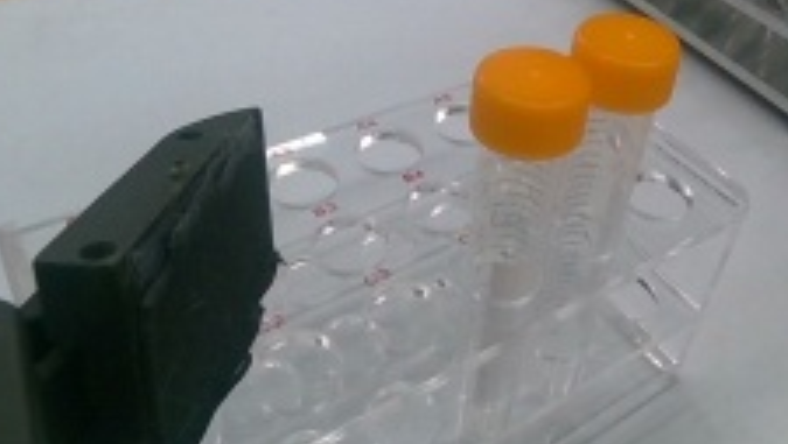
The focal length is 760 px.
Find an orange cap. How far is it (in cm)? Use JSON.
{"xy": [527, 99], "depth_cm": 12.8}
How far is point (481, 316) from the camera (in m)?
0.156
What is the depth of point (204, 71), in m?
0.338
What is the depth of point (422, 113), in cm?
20.9
